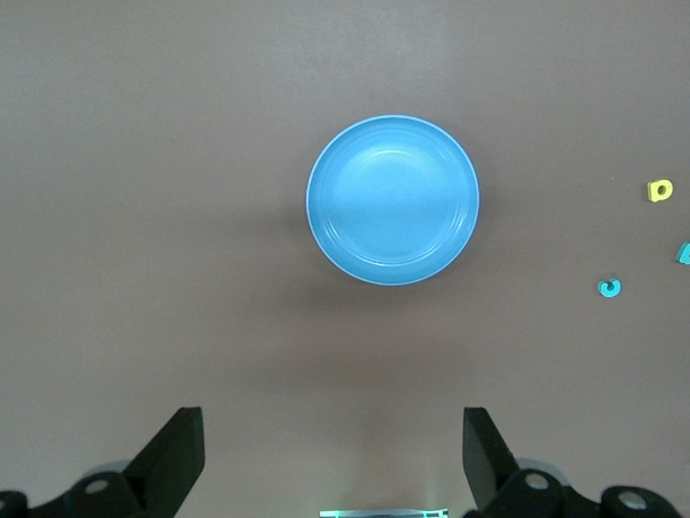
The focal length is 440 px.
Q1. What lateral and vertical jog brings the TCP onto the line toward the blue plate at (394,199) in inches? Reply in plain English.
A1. Pointing the fingers straight at the blue plate at (394,199) calls for a shift of 1.9 in right and 3.5 in up.

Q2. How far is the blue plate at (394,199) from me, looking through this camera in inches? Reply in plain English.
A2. In camera coordinates, the blue plate at (394,199) has a depth of 20.5 in.

